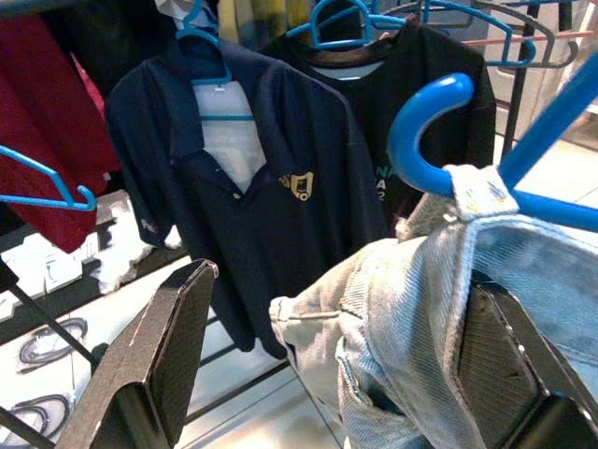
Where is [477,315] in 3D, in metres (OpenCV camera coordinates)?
(0.040, 0.021, 0.086)

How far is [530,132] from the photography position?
95 mm

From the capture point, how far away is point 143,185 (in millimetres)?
605

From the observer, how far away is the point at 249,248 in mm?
620

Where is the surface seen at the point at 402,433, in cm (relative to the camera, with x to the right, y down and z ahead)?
(3.4, 7.2, 12.8)

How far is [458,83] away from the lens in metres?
0.084

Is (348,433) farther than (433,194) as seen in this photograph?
Yes

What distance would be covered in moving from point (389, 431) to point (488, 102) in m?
0.470

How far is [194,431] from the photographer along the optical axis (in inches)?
38.02

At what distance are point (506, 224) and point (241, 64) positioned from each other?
1.337 ft

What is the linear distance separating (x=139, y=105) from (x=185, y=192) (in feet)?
0.460

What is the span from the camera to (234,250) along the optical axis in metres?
0.631

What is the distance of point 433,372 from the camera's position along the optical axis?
0.098m

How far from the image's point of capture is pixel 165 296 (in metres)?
0.085

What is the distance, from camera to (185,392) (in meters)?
0.084

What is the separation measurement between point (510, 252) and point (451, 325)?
23 mm

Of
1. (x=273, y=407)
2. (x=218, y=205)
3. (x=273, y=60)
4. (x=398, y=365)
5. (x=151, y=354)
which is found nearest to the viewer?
(x=151, y=354)

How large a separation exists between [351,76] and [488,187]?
0.476 metres

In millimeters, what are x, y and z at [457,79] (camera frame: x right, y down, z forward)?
(35, -32, 84)

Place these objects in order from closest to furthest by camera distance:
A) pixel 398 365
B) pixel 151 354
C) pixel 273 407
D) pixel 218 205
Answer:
1. pixel 151 354
2. pixel 398 365
3. pixel 218 205
4. pixel 273 407

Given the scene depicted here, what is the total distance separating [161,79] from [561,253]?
48.5 centimetres

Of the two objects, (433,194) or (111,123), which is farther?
(111,123)

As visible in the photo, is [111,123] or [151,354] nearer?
[151,354]
